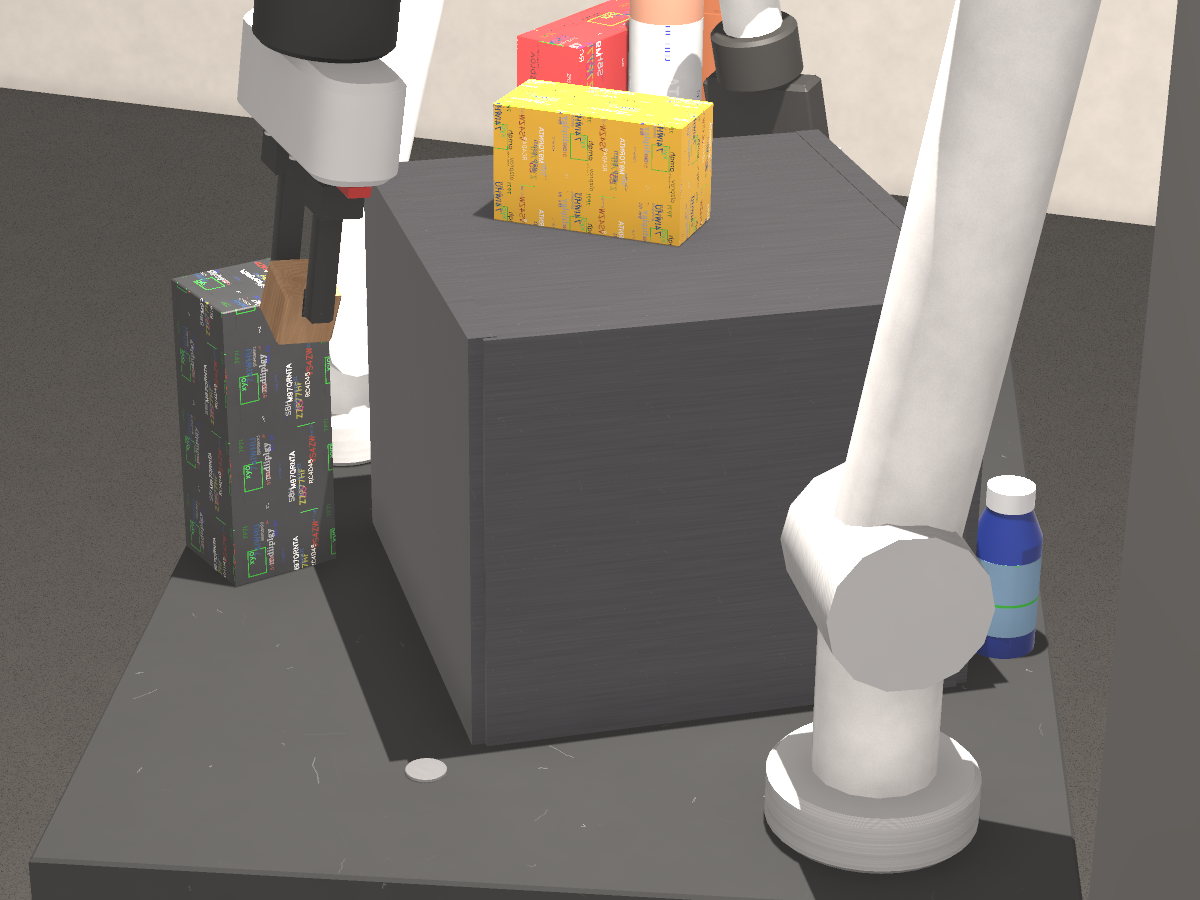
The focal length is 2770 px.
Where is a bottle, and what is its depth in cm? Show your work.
Position in the image: (1011, 564)
Opposite edges: (1001, 658), (1014, 476)
Apparent size = √((1014 - 1001)² + (658 - 476)²) = 182 px
Actual size ≈ 11.6 cm
Distance from the camera = focal length × actual size / apparent size = 2770 × 11.6 / 182 = 176.5 cm
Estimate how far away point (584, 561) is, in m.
1.599
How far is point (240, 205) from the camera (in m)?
5.155
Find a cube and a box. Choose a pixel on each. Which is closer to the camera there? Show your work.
Cube: pixel (290, 304), depth ≈ 135.2 cm
Box: pixel (251, 431), depth ≈ 177.7 cm
Depths: 135.2 < 177.7
Closer to the camera: cube
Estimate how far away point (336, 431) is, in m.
1.972
